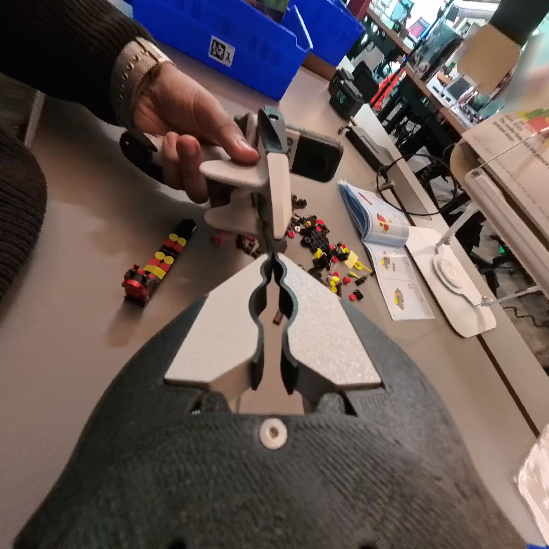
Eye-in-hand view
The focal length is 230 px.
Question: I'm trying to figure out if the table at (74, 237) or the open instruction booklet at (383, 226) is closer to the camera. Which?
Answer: table

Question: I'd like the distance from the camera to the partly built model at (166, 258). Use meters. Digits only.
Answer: 0.204

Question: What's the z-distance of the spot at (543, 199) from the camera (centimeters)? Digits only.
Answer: 28.6

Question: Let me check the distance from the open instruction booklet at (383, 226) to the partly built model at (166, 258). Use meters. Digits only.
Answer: 0.328

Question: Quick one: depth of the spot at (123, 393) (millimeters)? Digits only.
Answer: 61

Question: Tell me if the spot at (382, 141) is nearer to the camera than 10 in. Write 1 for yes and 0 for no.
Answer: 0

